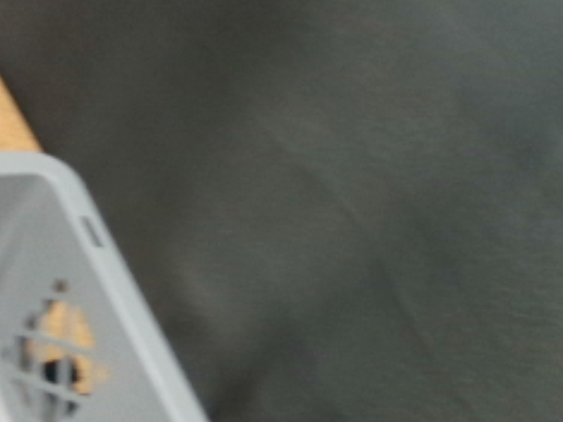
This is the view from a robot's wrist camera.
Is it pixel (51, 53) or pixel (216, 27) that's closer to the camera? pixel (216, 27)
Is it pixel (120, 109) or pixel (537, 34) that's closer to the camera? pixel (537, 34)
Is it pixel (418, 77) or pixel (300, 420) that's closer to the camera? pixel (418, 77)
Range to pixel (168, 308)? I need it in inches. 22.1
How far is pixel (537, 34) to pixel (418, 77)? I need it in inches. 2.8
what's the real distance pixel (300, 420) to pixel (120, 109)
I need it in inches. 10.8
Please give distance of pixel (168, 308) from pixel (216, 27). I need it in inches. 8.3
